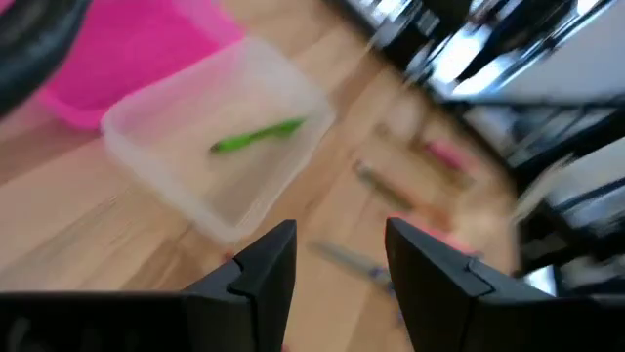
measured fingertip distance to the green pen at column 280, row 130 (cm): 25
